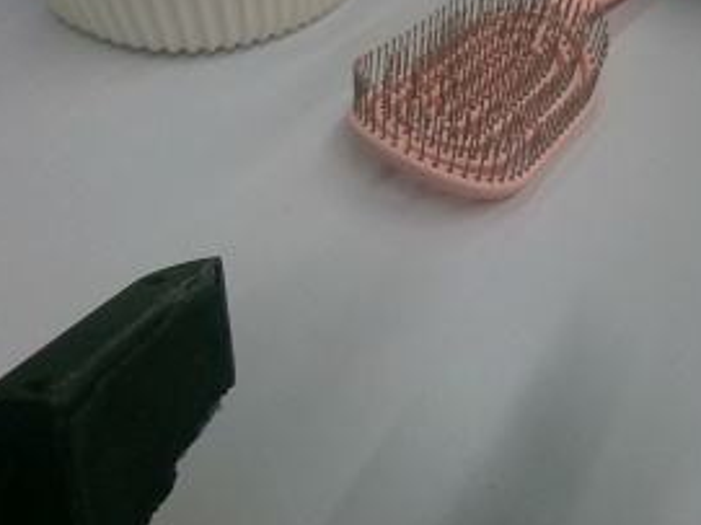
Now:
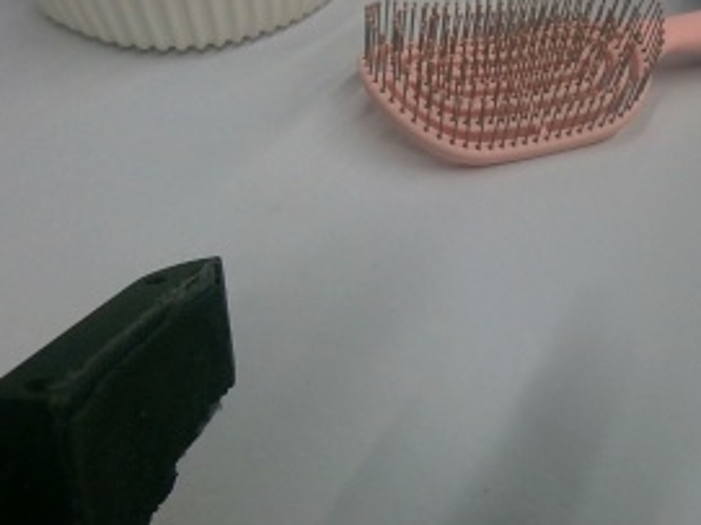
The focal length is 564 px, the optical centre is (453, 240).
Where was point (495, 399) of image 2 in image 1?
[499, 397]
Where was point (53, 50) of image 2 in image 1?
[65, 51]
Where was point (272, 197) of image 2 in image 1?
[281, 197]
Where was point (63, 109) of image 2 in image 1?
[75, 110]
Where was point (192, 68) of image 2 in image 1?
[202, 70]
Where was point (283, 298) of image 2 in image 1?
[290, 296]
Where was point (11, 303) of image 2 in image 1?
[24, 299]
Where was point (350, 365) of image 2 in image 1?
[356, 363]
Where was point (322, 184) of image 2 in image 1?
[329, 185]
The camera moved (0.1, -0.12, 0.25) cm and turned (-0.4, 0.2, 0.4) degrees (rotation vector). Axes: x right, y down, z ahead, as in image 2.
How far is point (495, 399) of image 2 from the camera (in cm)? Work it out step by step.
In image 1: (499, 397)
Lens distortion: small
With the camera's turn undone = (499, 397) rotated by (0.4, -0.2, -0.4) degrees = (498, 392)
Parallax in y = 392 - 399 = -7 px, too small to triangulate
Depth: about 15.2 cm
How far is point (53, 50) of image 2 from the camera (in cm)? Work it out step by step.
In image 1: (65, 51)
Lens distortion: small
With the camera's turn undone = (65, 51) rotated by (0.4, -0.2, -0.4) degrees = (60, 49)
Parallax in x = 60 - 53 = 7 px, too small to triangulate
Depth: about 21.9 cm
